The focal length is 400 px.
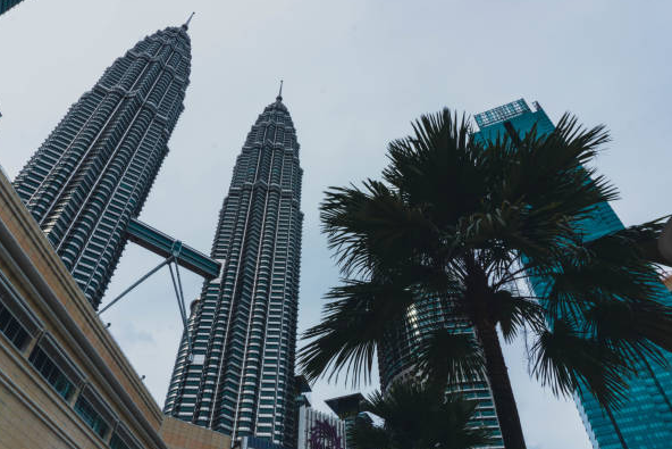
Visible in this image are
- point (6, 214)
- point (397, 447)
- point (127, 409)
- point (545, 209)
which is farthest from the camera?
point (127, 409)

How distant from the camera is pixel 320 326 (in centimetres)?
558

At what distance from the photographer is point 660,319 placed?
4.48 metres

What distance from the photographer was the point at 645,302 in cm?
479

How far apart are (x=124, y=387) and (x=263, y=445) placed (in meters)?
51.6

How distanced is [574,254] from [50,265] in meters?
11.6

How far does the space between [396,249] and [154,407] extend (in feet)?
51.7

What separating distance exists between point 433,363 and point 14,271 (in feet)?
30.5

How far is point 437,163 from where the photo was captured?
549 centimetres

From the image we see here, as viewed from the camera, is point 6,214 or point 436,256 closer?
point 436,256

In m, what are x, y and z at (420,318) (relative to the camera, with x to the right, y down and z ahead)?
(1.60, 1.78, 7.56)

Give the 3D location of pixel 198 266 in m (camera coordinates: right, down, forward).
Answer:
(-16.93, 5.16, 48.90)

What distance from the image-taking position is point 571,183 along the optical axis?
5.37 meters

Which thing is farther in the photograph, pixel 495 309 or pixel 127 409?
pixel 127 409

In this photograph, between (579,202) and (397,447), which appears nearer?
(579,202)

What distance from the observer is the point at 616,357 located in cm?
500

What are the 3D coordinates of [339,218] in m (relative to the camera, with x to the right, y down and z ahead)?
(0.06, -0.08, 5.88)

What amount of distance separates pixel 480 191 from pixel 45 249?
410 inches

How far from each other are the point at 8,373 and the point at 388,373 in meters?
8.53

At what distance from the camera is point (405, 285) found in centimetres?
585

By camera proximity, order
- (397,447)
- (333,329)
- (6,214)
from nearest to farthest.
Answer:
(333,329)
(6,214)
(397,447)

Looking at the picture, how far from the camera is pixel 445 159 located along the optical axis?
5.42 metres

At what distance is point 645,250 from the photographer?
3584 mm
